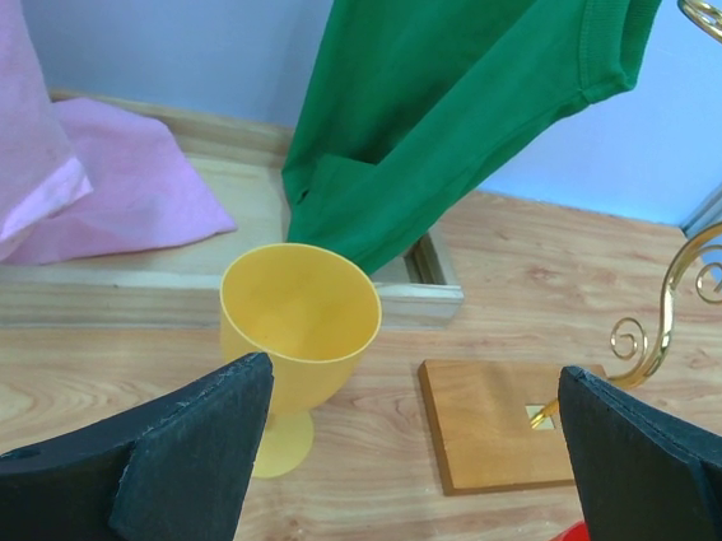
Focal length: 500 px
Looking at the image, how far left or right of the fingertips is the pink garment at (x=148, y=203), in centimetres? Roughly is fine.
Probably 25 centimetres to the left.
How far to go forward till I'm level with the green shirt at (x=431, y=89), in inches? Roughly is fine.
Roughly 13 inches ahead of the tips.
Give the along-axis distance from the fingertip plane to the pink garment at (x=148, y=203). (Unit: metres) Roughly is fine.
Close to 0.28 metres.
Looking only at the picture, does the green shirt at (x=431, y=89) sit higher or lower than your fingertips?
In the picture, the green shirt at (x=431, y=89) appears higher than the fingertips.
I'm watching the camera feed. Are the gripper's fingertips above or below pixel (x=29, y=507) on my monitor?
The gripper's fingertips appear above pixel (x=29, y=507) in the image.
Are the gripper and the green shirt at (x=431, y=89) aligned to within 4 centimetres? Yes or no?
No
